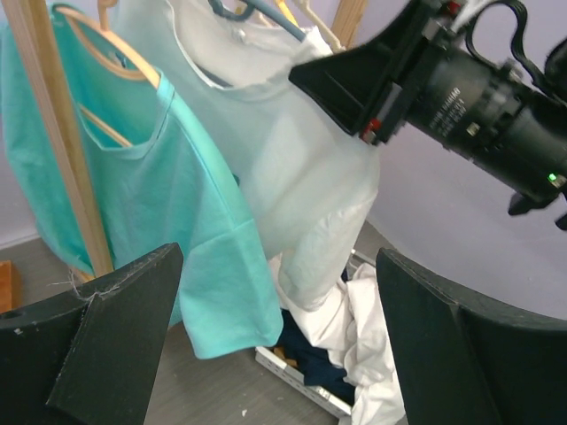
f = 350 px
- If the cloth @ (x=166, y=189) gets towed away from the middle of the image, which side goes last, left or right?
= right
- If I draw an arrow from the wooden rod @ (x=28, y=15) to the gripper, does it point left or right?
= right
